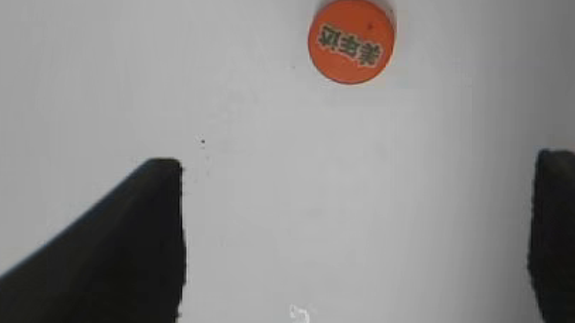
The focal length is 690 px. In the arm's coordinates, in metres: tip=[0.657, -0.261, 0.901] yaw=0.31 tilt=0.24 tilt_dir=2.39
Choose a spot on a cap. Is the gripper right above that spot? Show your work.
Cap: pixel (353, 41)
Spot straight below the gripper: (393, 63)
Gap right in the picture ~ -0.012 m
Gap up in the picture ~ 0.008 m
Picture right, in the arm's axes = (cos(yaw), sin(yaw)) = (cos(0.31), sin(0.31)) = (0.952, 0.305)
Picture up, in the arm's axes = (-sin(yaw), cos(yaw)) = (-0.305, 0.952)
Move = gap right * picture right + gap up * picture up = -0.012 * (0.952, 0.305) + 0.008 * (-0.305, 0.952) = (-0.014, 0.004) m
Goal = tip + move = (0.657, -0.261) + (-0.014, 0.004) = (0.643, -0.257) m
Length of the move = sqrt((-0.014)**2 + 0.004**2) = 0.015 m
Lined up (within 0.02 m)? 0.015 < 0.02, so yes
